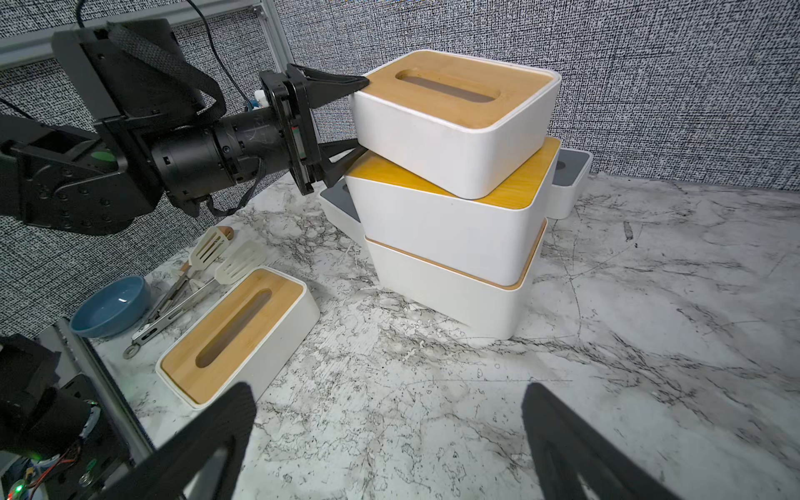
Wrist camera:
If you start at the yellow-orange lid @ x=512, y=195 and move toward the bamboo-lidded white tissue box @ x=451, y=115 in the picture, do you go down or up?
up

In this photo, is the gripper on the left or the right side of the yellow-orange lid?
left

Along the image's horizontal axis, which side of the bamboo-lidded white tissue box @ x=451, y=115 do the jaws fall on?
left

After the gripper moves 100 millimetres in its pointing direction, are the fingertips beyond the point level with the yellow-orange lid?
No.

